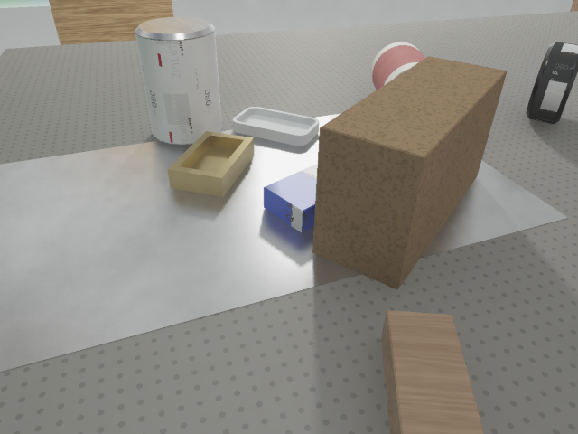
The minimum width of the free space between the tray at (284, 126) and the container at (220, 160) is 3.7 centimeters.
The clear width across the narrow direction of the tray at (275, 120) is 4.1 centimeters.
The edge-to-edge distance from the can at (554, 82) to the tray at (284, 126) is 23.2 centimeters.
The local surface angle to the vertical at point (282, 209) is 0 deg.
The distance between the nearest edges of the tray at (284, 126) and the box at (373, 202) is 9.8 centimeters.
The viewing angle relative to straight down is 55 deg.
